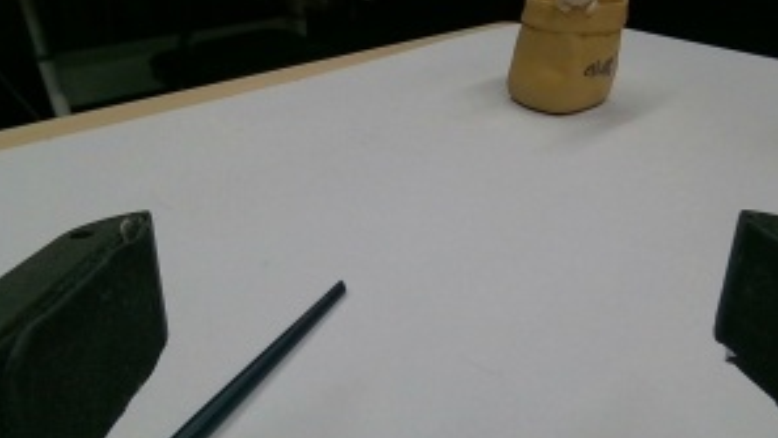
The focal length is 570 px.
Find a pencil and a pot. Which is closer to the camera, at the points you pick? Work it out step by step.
Pencil: pixel (239, 399), depth ~ 19.8 cm
Pot: pixel (567, 45), depth ~ 40.0 cm
Comparison: 19.8 < 40.0
Closer: pencil
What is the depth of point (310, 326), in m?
0.231
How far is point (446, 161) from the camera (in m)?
0.364
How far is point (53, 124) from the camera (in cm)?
46.9
